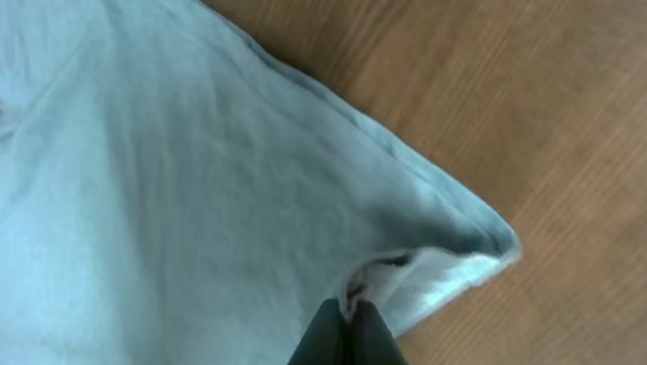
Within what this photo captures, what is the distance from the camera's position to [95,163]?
0.970 ft

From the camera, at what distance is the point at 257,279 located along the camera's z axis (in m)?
0.227

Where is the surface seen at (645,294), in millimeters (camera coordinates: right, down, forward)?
(104, 36, 129)

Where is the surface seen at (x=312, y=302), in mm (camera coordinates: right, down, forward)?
(-5, 59, 209)

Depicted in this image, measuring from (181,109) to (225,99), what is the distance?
1.40 inches

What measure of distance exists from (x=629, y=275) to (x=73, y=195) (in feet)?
1.134

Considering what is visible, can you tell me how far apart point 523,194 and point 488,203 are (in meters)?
0.013

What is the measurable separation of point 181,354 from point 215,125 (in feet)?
0.527

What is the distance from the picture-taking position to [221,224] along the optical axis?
0.771 ft

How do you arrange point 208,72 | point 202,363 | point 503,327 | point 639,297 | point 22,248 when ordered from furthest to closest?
point 22,248 > point 202,363 > point 208,72 > point 503,327 > point 639,297

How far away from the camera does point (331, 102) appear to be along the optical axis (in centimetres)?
17.9

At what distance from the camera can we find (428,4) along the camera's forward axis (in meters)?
0.148

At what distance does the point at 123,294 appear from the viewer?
311mm

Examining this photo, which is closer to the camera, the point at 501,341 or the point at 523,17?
the point at 523,17

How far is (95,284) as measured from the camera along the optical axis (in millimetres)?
331

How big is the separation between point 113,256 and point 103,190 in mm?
48

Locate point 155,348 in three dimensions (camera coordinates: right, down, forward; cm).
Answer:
(-11.6, 11.6, 30.0)

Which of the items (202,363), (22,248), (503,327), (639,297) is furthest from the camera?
(22,248)

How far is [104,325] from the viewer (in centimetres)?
33.7

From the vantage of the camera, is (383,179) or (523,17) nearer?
(523,17)

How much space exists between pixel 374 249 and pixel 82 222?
24.7 centimetres

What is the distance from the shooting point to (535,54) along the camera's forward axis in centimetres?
13.2

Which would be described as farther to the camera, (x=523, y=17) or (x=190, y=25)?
(x=190, y=25)
